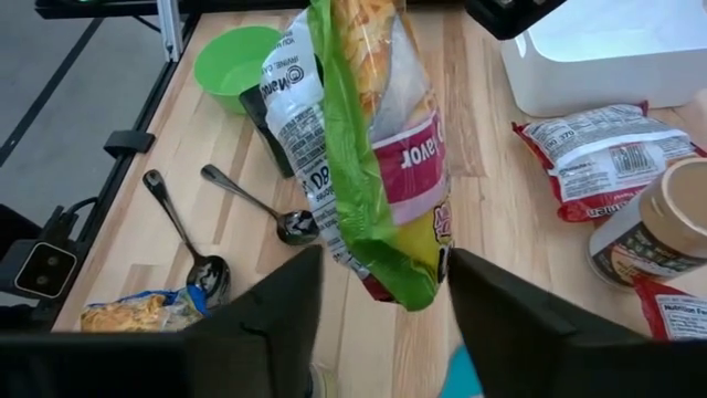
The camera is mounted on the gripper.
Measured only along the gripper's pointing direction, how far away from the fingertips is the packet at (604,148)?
21.3 cm
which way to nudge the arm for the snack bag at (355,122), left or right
left
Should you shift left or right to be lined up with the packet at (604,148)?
right
